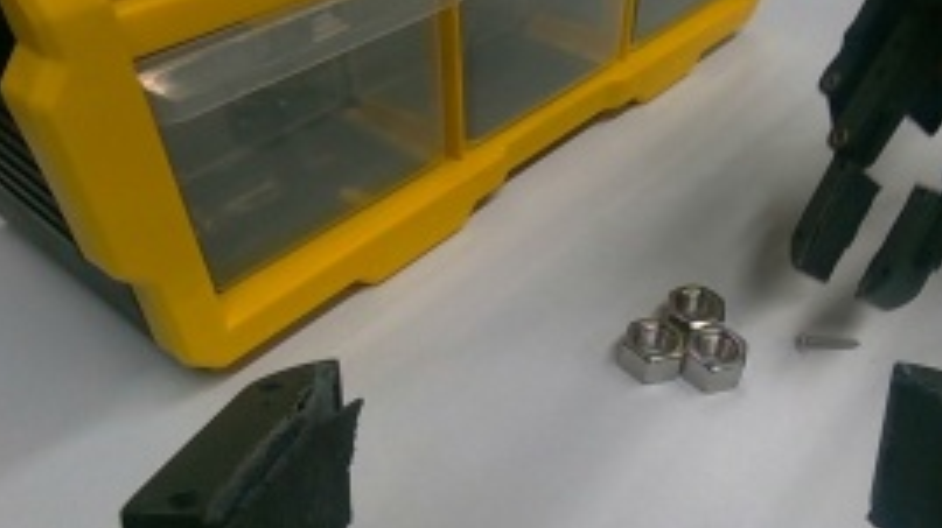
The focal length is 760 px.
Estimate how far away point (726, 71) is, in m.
0.428
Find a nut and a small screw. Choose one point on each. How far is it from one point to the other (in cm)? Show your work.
Nut: pixel (653, 347), depth: about 26.2 cm
Small screw: pixel (810, 340), depth: about 28.1 cm
Difference in the image plane: about 6.1 cm
Depth difference = 28.1 - 26.2 = 1.9 cm
Straight-line distance = sqrt(difference in the image plane^2 + depth difference^2) = sqrt(6.1^2 + 1.9^2) = 6.4 cm
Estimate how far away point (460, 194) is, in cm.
30.7
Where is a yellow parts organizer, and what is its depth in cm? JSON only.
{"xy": [281, 99], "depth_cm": 23.4}
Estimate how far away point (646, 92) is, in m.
0.392
